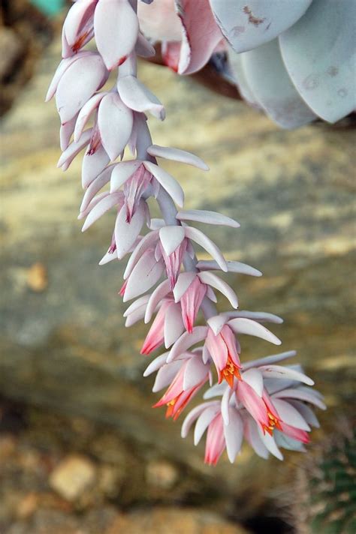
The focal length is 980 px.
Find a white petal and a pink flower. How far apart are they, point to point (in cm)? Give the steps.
White petal: at (79, 85), depth ~ 24.7 cm
Pink flower: at (183, 384), depth ~ 27.2 cm
Offset in the image plane ~ 8.3 cm
Depth offset = 27.2 - 24.7 = 2.5 cm
Straight-line distance = sqrt(offset in the image plane**2 + depth offset**2) = sqrt(8.3**2 + 2.5**2) = 8.7 cm
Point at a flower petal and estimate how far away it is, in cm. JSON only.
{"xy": [206, 217], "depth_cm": 25.8}
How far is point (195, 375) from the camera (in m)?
0.274
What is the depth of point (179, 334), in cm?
26.5
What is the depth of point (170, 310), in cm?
26.7
